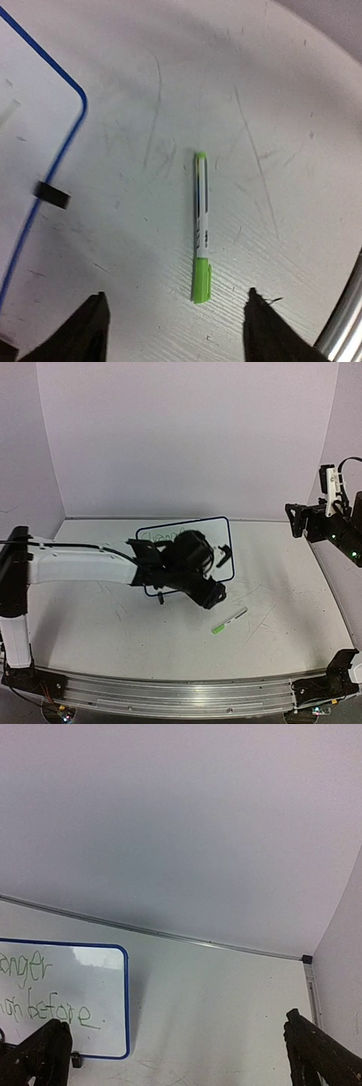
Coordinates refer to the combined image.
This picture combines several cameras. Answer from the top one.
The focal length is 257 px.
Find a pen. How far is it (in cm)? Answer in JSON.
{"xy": [201, 225], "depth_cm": 23.4}
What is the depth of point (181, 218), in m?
0.234
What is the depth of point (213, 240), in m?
0.232
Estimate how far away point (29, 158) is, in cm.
18.7
